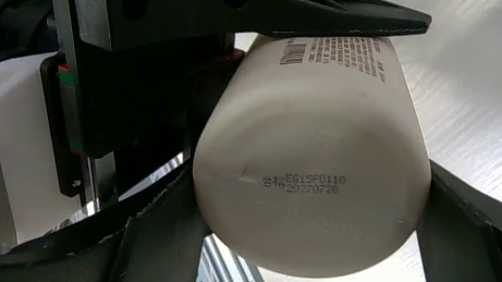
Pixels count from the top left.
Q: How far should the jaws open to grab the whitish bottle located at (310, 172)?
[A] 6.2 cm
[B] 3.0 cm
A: [A] 6.2 cm
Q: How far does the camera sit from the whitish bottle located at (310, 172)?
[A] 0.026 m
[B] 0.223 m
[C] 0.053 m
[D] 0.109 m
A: [D] 0.109 m
